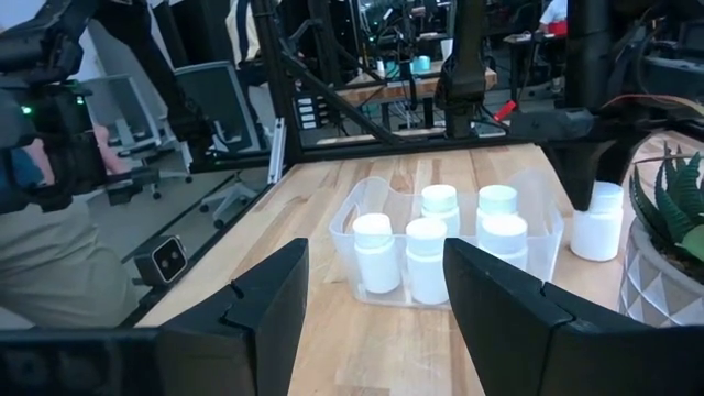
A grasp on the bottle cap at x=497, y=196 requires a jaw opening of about 1 inch.
